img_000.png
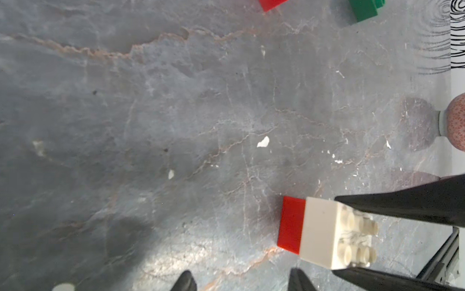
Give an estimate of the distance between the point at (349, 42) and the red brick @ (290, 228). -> About 17.6 cm
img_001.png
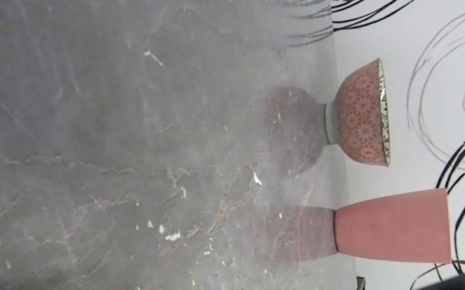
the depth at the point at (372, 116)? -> About 51.0 cm
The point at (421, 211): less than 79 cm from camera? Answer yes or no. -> Yes
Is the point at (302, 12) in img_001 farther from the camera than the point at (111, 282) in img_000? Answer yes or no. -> Yes
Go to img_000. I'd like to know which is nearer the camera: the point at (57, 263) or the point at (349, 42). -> The point at (57, 263)
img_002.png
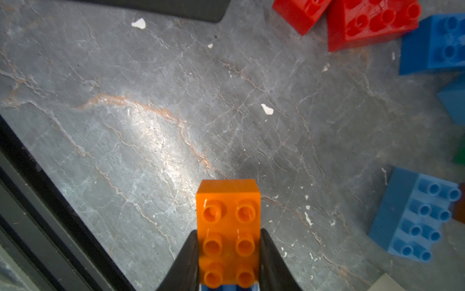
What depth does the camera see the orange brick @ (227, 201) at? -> About 8.0 cm
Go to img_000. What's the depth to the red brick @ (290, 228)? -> About 15.9 cm
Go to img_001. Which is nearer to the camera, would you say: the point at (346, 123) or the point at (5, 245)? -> The point at (5, 245)
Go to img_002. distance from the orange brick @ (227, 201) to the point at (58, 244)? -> About 18.1 cm
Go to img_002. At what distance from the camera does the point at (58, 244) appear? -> About 14.9 cm
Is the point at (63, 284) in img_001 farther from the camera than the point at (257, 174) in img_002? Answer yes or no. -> No
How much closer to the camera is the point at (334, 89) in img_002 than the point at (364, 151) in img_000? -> 12.1 cm
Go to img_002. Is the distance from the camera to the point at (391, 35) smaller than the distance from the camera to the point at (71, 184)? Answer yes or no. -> Yes
